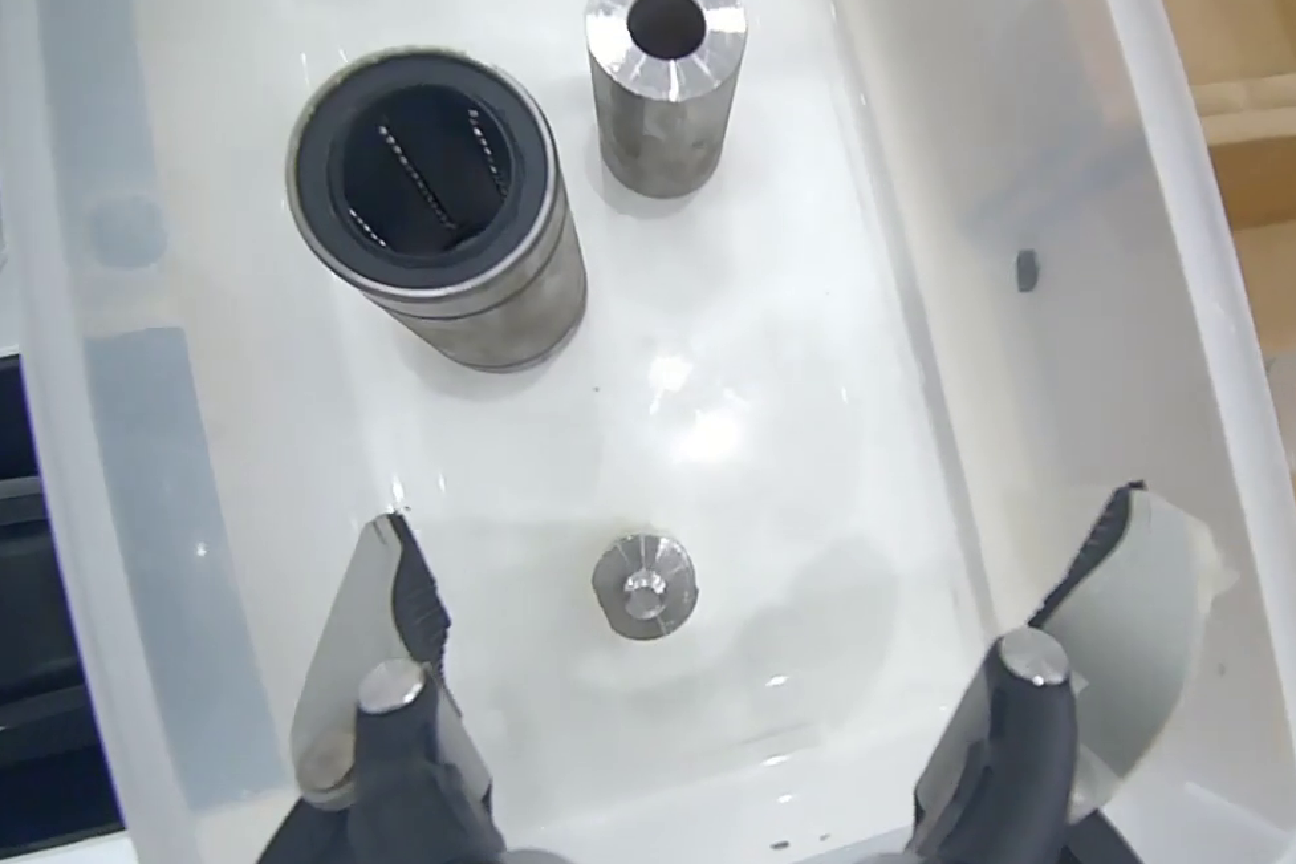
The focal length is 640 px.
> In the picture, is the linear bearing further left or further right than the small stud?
left
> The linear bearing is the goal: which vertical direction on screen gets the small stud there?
up
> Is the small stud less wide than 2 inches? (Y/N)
Y
